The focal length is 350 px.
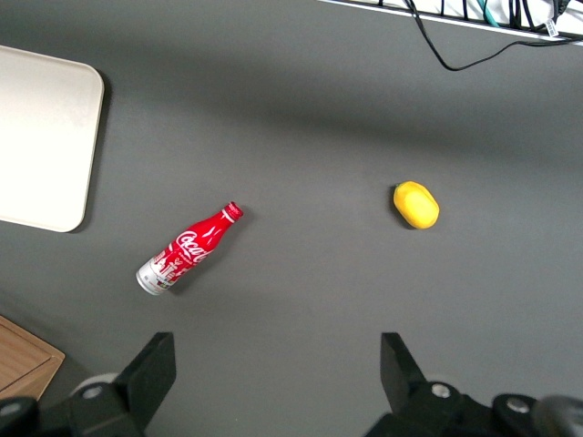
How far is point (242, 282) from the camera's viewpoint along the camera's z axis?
58.4 cm

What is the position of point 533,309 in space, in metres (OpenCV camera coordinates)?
(0.407, 0.156, 0.595)

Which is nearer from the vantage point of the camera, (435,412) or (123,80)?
(435,412)

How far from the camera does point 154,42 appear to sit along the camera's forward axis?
21.67 inches

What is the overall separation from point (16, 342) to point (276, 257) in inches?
17.26

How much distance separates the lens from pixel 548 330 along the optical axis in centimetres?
59.9

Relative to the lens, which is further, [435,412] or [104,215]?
[104,215]

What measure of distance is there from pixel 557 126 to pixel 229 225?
55.6cm

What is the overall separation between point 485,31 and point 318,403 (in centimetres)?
67.6

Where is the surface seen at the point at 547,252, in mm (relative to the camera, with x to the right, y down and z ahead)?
(424, 57, 587)

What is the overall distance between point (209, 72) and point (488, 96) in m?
0.451

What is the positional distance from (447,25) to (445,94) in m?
0.106

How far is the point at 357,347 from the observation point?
596 millimetres

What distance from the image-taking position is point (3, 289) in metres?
0.583

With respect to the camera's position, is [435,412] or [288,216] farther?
[288,216]

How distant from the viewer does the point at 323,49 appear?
554 millimetres

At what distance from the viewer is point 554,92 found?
1.850ft

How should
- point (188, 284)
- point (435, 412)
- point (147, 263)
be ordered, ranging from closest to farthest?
point (435, 412), point (147, 263), point (188, 284)

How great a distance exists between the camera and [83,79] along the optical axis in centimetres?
55.4

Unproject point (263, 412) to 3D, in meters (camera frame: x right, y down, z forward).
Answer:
(-0.056, 0.337, 0.605)

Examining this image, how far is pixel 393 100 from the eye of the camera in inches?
22.11

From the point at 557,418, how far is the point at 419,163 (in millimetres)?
526

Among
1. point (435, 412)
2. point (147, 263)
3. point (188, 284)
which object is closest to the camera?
point (435, 412)
